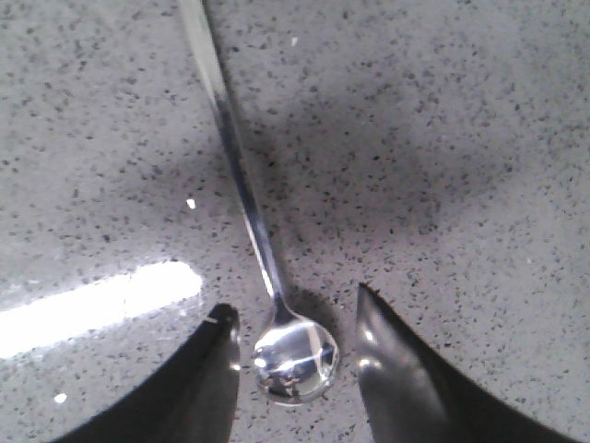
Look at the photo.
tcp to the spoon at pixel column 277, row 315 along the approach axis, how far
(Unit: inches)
2.6 inches
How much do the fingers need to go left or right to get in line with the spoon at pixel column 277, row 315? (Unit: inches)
left 0.4 inches
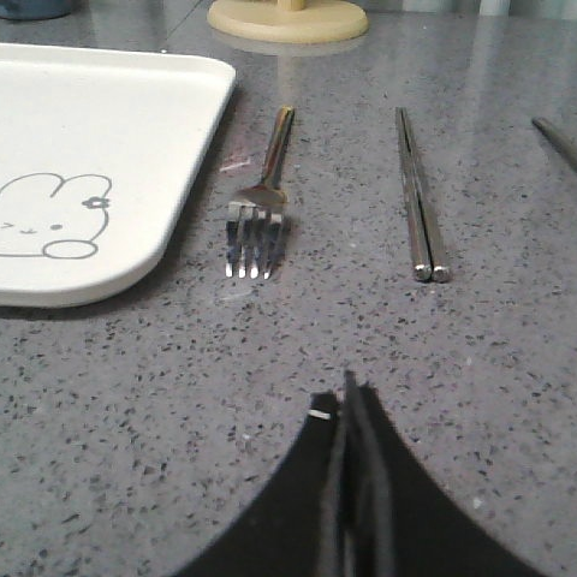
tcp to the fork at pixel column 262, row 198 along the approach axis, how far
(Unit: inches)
5.8 inches
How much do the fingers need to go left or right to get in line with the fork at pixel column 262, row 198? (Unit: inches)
left 1.4 inches
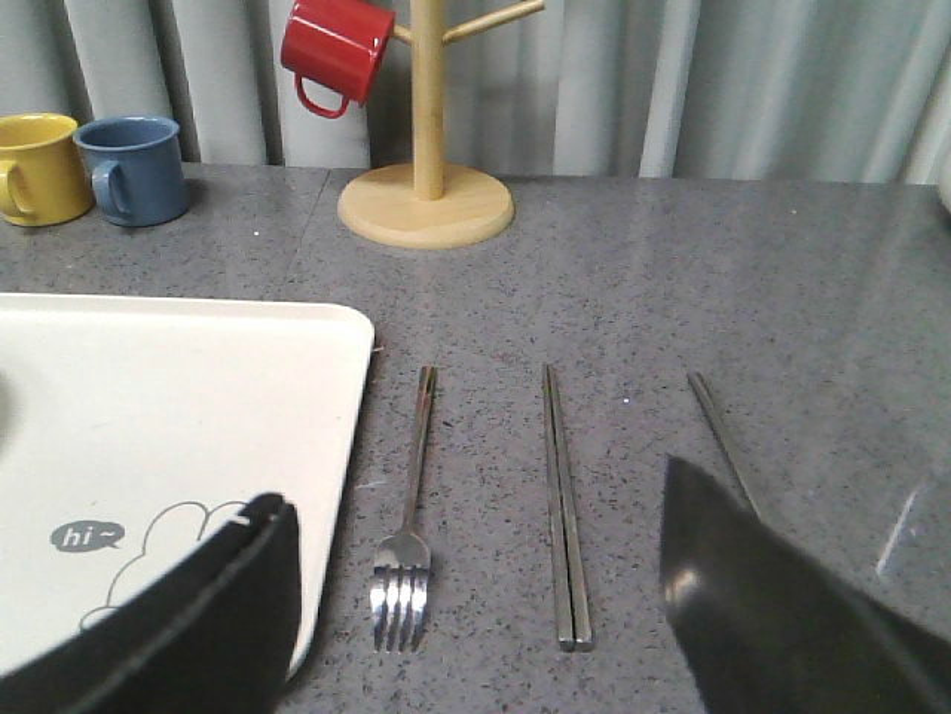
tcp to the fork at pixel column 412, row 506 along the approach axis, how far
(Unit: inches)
8.0 inches
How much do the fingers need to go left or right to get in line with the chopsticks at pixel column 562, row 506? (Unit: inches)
right 1.6 inches
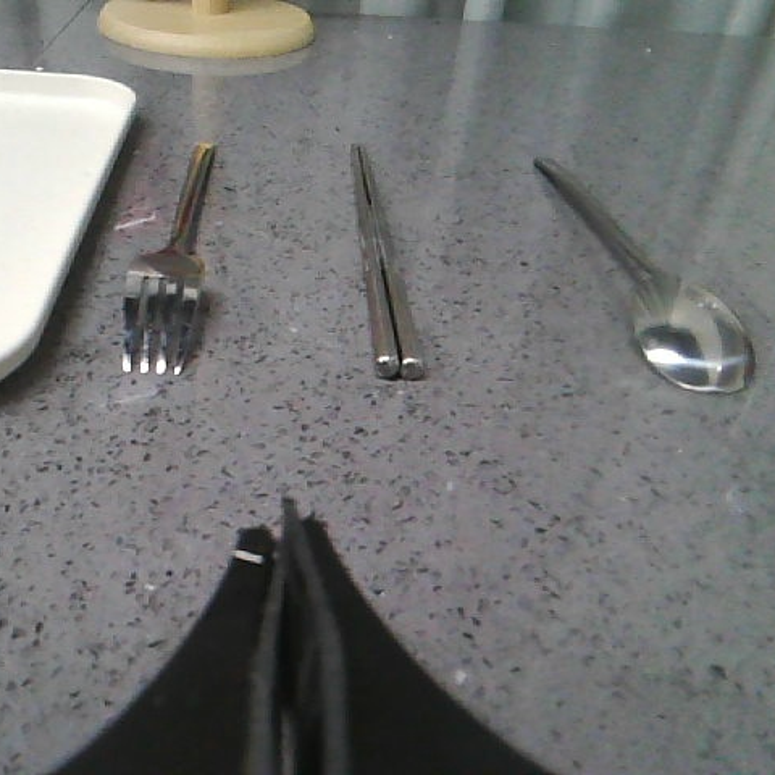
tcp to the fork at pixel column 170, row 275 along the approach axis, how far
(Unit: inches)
5.6 inches
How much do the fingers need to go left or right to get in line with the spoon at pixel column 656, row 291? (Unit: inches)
right 5.2 inches
